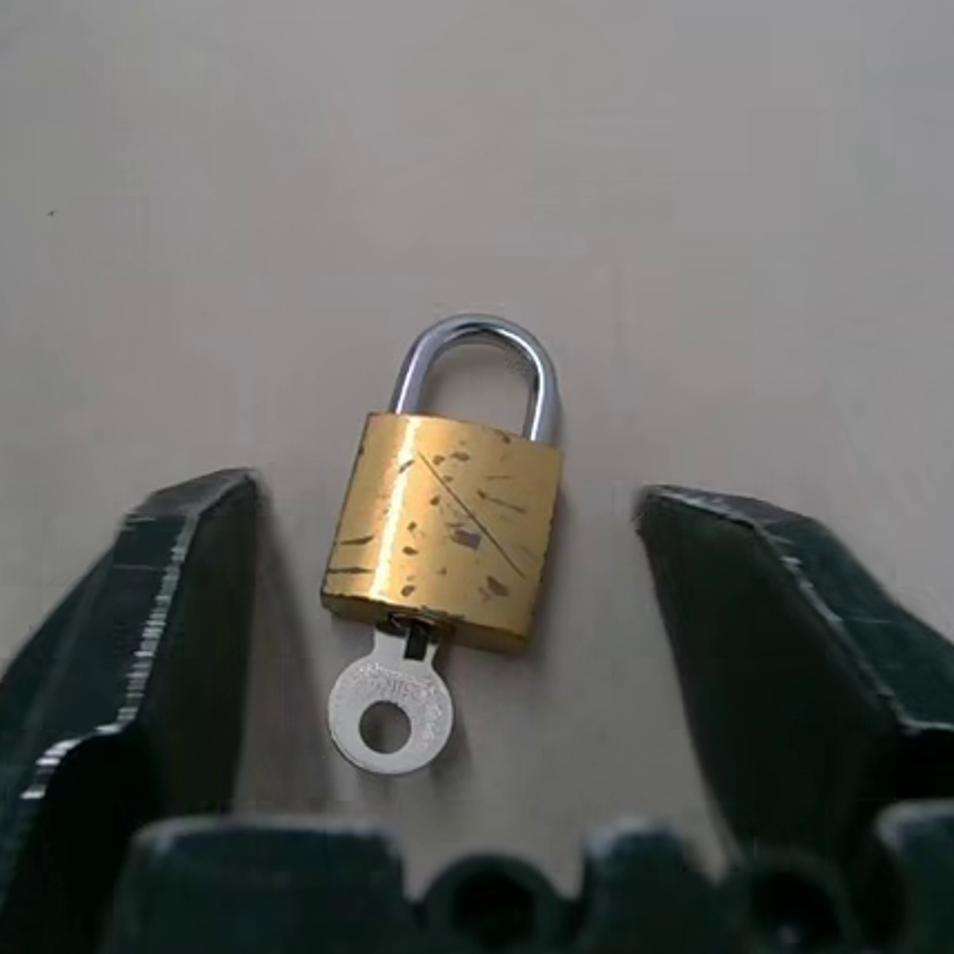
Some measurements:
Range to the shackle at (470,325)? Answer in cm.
11.4cm
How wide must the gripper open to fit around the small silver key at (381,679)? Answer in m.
0.013m
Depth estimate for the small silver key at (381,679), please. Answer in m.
0.095m
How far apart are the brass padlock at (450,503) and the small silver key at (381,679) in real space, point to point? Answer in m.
0.021m
